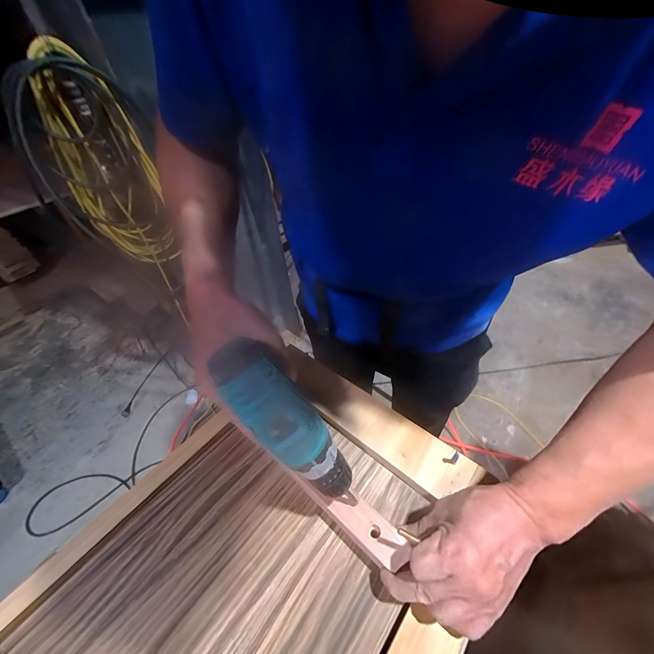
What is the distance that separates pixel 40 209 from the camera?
185.5 centimetres

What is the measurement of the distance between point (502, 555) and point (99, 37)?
3.896 feet

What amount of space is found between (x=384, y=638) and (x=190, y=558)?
0.228 meters

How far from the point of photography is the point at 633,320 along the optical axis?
1.599 meters

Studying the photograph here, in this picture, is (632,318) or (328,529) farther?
(632,318)

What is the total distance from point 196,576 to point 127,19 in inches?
50.35

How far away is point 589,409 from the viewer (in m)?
0.270

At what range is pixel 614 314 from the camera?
1663 mm

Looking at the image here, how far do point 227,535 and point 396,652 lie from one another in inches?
8.30

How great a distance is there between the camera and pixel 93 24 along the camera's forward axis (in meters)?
0.677

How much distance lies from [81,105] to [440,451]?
1154mm

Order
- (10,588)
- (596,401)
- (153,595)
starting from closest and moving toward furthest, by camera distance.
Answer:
(596,401)
(153,595)
(10,588)

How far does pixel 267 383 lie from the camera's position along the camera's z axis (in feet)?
0.731

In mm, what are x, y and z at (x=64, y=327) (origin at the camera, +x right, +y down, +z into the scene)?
(-1941, 5, 2174)

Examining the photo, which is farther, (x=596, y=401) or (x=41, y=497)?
(x=41, y=497)

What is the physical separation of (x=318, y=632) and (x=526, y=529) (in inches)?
9.00

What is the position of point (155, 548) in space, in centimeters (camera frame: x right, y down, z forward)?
(-21.0, 27.1, 36.0)

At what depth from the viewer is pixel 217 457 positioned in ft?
1.405

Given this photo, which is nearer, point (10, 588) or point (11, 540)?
point (10, 588)

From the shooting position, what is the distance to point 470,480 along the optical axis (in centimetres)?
35.9

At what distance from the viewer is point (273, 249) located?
4.523 ft

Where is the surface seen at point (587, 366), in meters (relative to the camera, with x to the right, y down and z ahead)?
(1.233, 0.186, 1.392)

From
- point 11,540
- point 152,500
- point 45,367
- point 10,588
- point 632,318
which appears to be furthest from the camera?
point 45,367
